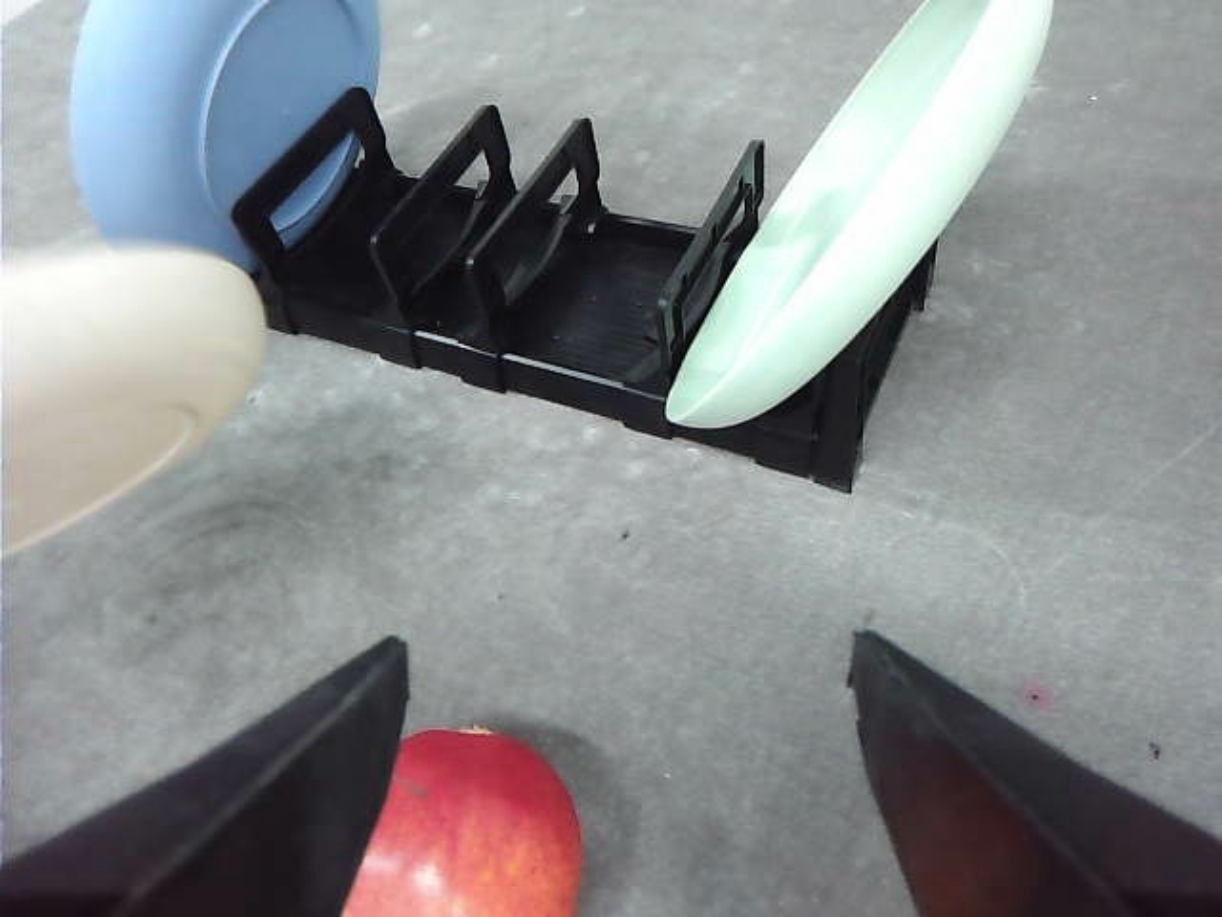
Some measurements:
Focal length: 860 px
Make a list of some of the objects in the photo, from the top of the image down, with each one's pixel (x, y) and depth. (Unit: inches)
- blue plate: [178, 106], 13.8 in
- light green plate: [894, 167], 8.7 in
- black dish rack: [537, 287], 17.0 in
- beige plate: [119, 363], 10.3 in
- red apple: [472, 822], 9.0 in

